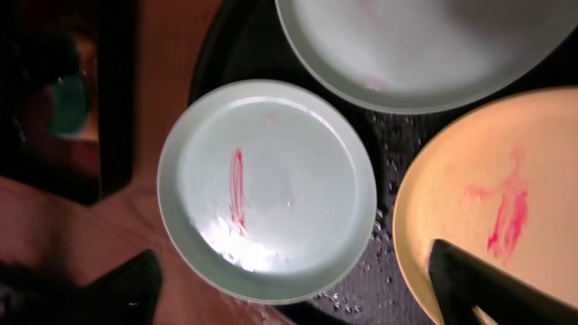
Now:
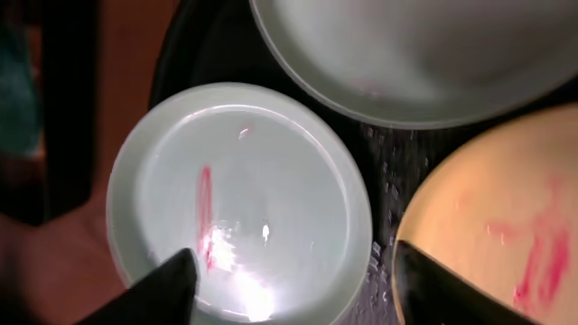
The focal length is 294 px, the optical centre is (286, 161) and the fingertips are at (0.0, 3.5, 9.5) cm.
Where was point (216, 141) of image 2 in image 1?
[246, 128]
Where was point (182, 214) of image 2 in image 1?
[218, 189]
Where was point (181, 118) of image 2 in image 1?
[217, 110]
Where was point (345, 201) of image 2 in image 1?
[354, 175]
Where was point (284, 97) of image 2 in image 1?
[303, 90]
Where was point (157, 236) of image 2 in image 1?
[197, 208]
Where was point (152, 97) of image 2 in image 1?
[191, 94]
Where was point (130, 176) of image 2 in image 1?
[174, 159]
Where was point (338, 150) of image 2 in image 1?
[348, 133]
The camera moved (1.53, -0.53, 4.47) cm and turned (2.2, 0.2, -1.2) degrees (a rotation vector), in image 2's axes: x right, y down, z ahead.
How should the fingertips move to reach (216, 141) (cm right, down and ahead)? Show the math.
Match in image 1: (246, 128)
Lens distortion: small
With the camera's turn undone = (246, 128) rotated by (-2.2, -0.2, 1.2) degrees = (246, 139)
Disparity in x = 246 - 216 = 30 px
Pixels from centre = 246 - 286 = -40 px
Depth = (focal length * move right - pixels from centre * move ahead) / disparity = (294 * 1.53 - (-40) * 4.47) / 30 = (449.82 - (-178.8)) / 30 = 628.62 / 30 = 21.0 cm
Right of the camera = (x - centre x) * depth / focal length = (216 - 286) * 21.0 / 294 = -5.0 cm
Down from the camera = (y - centre y) * depth / focal length = (141 - 161) * 21.0 / 294 = -1.4 cm
Offset = (right, down, depth) - fingertips = (-5.0, -1.4, 21.0) - (0.0, 3.5, 9.5) = (-5.0, -4.9, 11.5) cm
Would closing now pinch that exact spot? no
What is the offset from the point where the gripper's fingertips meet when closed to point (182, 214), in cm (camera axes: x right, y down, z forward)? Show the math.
Match in image 1: (218, 189)
Lens distortion: small
With the camera's turn undone = (218, 189) rotated by (-2.2, -0.2, 1.2) degrees = (216, 199)
Disparity in x = 216 - 182 = 34 px
Pixels from centre = 216 - 286 = -70 px
Depth = (focal length * move right - pixels from centre * move ahead) / disparity = (294 * 1.53 - (-70) * 4.47) / 34 = (449.82 - (-312.9)) / 34 = 762.72 / 34 = 22.4 cm
Right of the camera = (x - centre x) * depth / focal length = (182 - 286) * 22.4 / 294 = -7.9 cm
Down from the camera = (y - centre y) * depth / focal length = (214 - 161) * 22.4 / 294 = 4.0 cm
Offset = (right, down, depth) - fingertips = (-7.9, 4.0, 22.4) - (0.0, 3.5, 9.5) = (-7.9, 0.5, 12.9) cm
Would closing now pinch that exact spot? no
